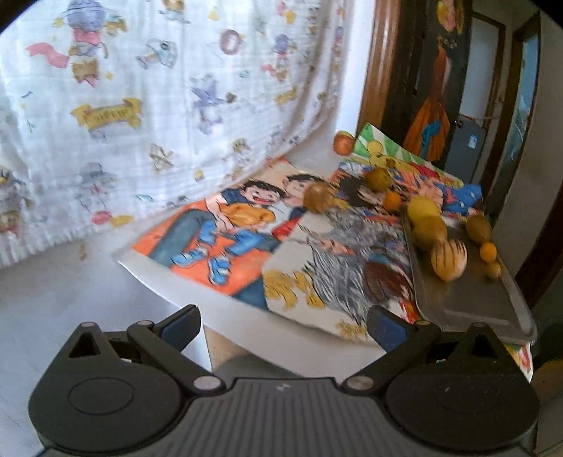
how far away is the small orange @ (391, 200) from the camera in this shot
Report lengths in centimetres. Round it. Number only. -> 43
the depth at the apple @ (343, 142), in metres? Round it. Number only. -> 0.69
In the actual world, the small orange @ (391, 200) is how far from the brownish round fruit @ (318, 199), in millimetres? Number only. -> 149
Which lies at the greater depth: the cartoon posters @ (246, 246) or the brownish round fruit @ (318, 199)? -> brownish round fruit
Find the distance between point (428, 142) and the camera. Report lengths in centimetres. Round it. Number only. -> 114
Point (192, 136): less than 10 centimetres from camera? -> no
